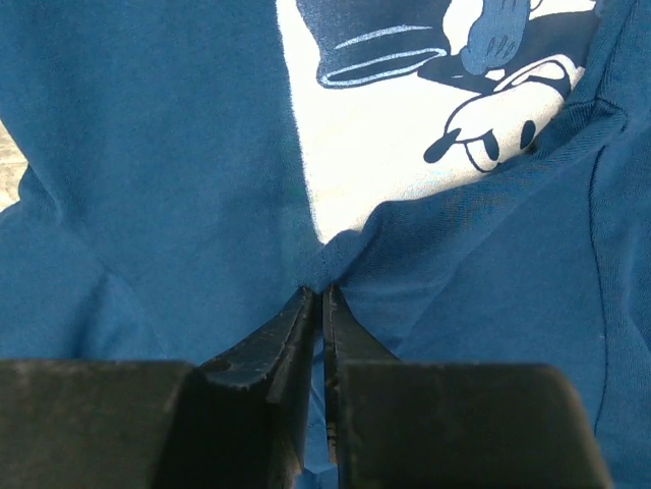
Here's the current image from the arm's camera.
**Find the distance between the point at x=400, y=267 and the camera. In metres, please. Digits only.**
0.163

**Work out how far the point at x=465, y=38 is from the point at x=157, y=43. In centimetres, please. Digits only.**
11.1

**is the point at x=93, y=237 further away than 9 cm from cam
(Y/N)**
Y

